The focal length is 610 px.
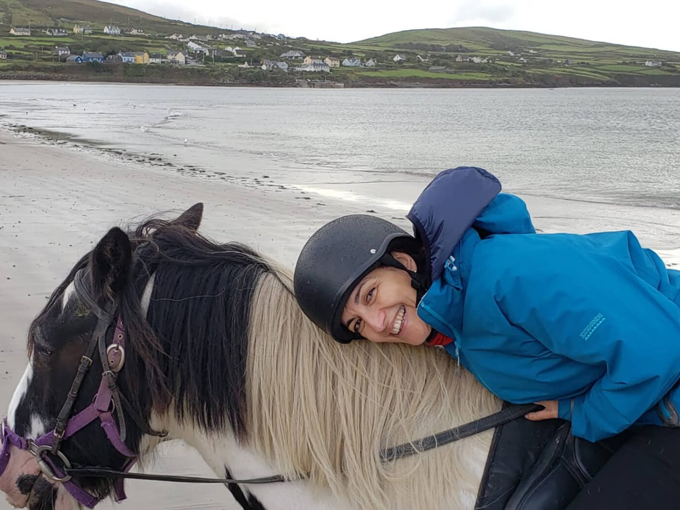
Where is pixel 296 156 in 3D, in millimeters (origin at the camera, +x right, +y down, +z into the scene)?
(-1594, -3593, 22220)

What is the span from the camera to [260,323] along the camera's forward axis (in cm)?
196

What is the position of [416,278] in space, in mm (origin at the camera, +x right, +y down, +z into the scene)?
(237, 72, 1885)

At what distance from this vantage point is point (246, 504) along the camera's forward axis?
2.05 m

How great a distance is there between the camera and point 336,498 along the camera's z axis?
189cm

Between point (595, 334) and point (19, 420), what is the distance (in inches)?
73.1

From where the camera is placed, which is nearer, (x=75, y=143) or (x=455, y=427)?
(x=455, y=427)

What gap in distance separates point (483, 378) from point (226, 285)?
0.88m

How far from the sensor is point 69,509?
220cm

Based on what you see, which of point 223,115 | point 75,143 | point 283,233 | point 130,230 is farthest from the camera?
point 223,115

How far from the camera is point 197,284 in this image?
2.00m

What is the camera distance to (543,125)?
4344 centimetres

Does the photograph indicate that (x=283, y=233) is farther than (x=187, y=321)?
Yes

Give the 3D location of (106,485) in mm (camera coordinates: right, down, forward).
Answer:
(-845, 832, 2183)

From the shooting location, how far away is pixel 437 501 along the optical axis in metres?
1.81

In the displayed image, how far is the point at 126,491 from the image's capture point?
12.2 feet

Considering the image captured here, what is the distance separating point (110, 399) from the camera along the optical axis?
76.5 inches

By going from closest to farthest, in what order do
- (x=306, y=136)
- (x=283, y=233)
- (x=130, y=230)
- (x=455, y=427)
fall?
(x=455, y=427), (x=130, y=230), (x=283, y=233), (x=306, y=136)

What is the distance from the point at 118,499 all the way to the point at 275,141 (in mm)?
26556

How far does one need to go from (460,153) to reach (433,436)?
25594 millimetres

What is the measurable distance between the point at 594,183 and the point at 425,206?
1779cm

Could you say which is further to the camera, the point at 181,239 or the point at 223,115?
the point at 223,115

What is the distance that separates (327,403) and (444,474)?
0.41 m
